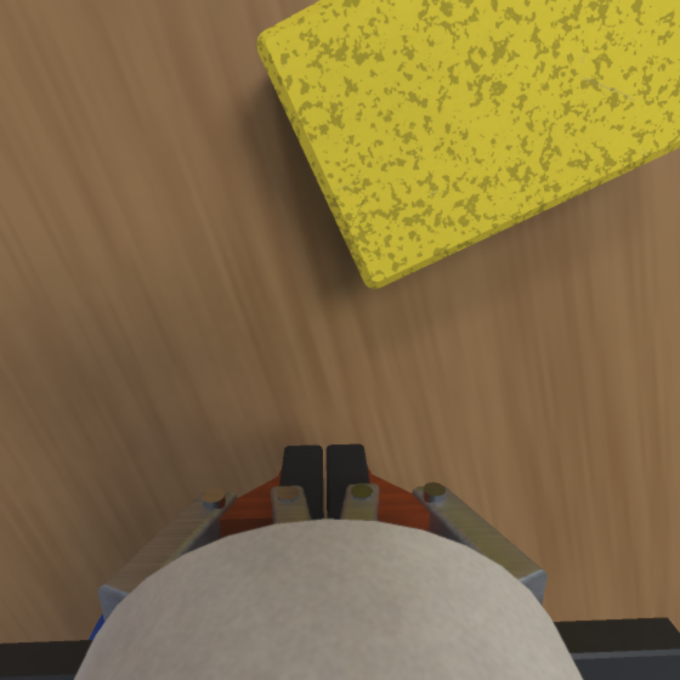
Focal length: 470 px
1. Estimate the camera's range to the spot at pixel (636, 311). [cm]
I'd estimate 15.0 cm.
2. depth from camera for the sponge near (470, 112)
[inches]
Roughly 3.9 in.
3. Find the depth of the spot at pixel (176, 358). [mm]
148 mm from the camera.
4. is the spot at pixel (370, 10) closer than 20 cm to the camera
Yep.
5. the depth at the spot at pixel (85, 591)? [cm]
17.7 cm.
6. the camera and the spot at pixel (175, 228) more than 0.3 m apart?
Nope.
